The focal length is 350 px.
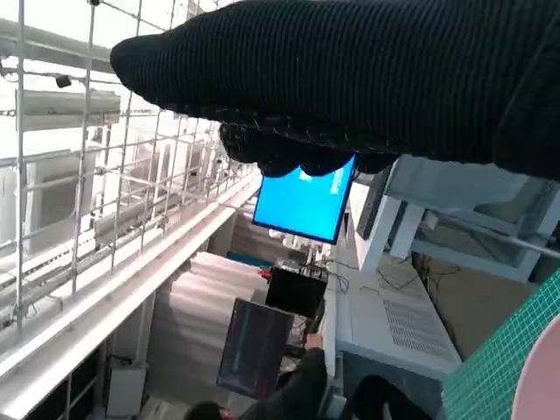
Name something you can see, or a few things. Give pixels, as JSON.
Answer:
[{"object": "blue screen", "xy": [302, 204]}]

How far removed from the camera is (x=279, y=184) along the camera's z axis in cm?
97.8
